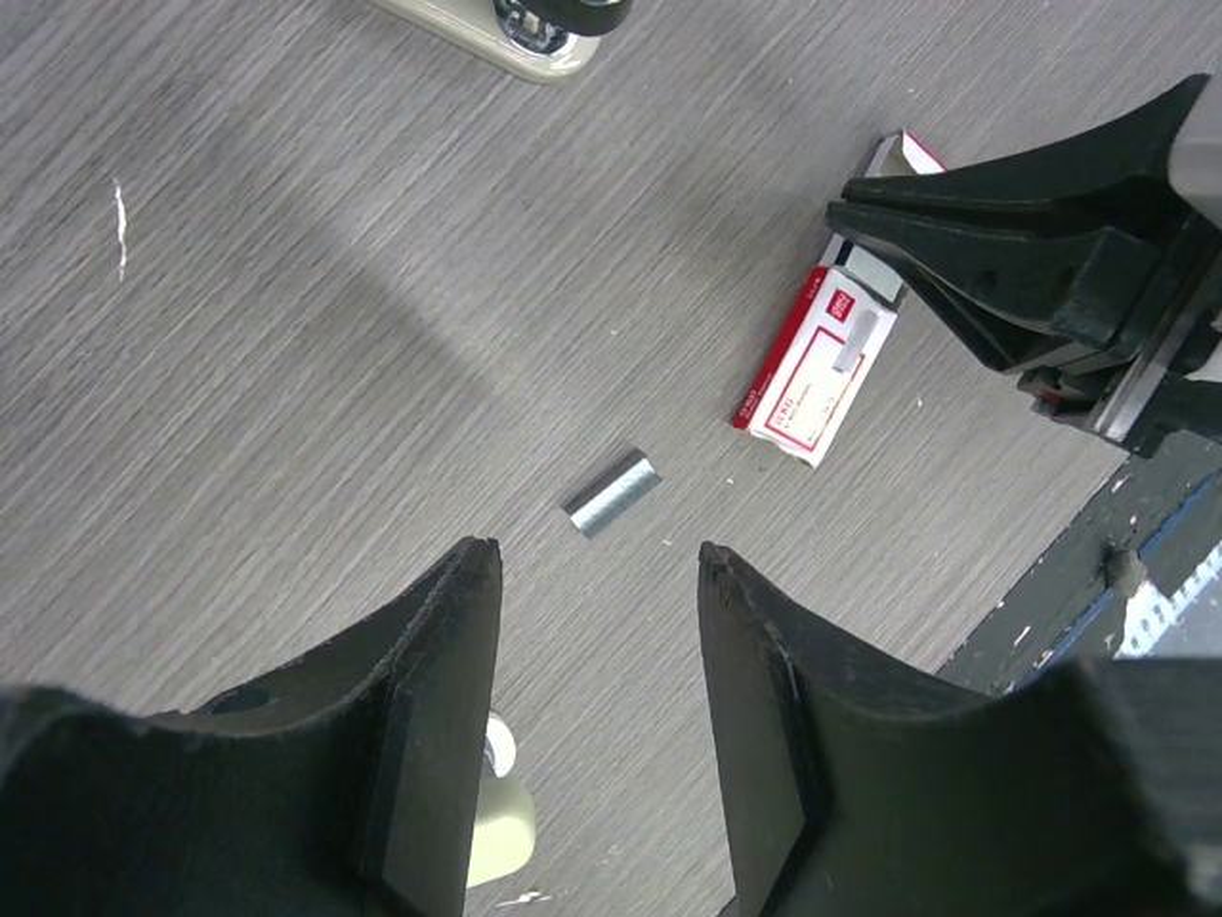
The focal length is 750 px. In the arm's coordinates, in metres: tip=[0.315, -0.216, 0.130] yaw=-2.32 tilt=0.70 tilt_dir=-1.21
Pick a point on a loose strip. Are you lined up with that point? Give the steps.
Loose strip: pixel (615, 493)
Where the gripper would land if it went straight down: (479, 434)
Error right in the image ≈ 0.049 m
Error up in the image ≈ -0.026 m
Image right, in the arm's axes = (cos(yaw), sin(yaw)) = (cos(-2.32), sin(-2.32)) = (-0.681, -0.732)
Image up, in the arm's axes = (-sin(yaw), cos(yaw)) = (0.732, -0.681)
Move = error right × image right + error up × image up = 0.049 × (-0.681, -0.732) + (-0.026) × (0.732, -0.681) = (-0.052, -0.018) m
Target = tip + move = (0.315, -0.216) + (-0.052, -0.018) = (0.263, -0.234) m
Distance to move = √((-0.052)² + (-0.018)²) = 0.055 m
Lined up (within 0.02 m)? 0.055 ≥ 0.02, so no
